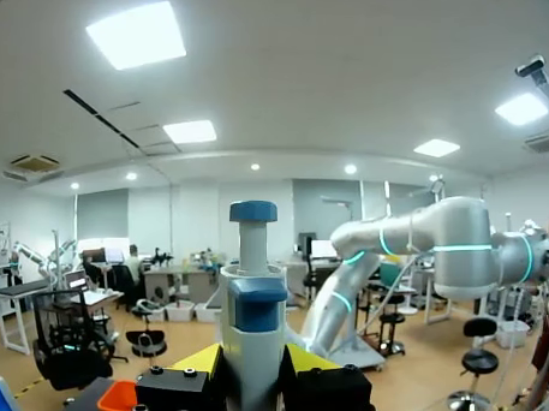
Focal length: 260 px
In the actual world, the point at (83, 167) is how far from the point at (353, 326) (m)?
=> About 4.68 metres.
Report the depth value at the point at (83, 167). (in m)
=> About 3.48 metres.
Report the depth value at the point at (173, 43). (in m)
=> About 1.43 metres.
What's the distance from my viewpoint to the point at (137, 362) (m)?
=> About 1.96 metres.
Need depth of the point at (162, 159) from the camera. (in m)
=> About 3.74 metres.
